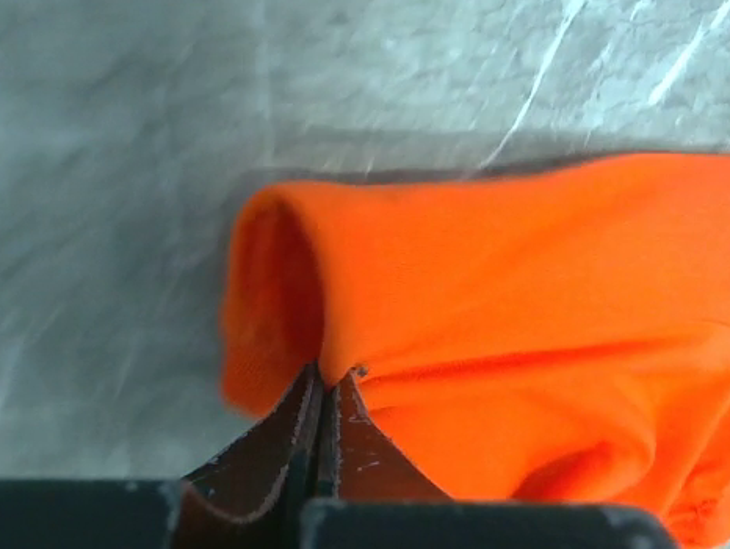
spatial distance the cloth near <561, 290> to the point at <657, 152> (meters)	0.053
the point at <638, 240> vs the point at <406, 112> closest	point at <406, 112>
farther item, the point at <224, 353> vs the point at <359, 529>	point at <224, 353>
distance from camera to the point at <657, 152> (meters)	0.199
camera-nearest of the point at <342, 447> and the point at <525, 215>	point at <342, 447>
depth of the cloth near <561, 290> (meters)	0.198
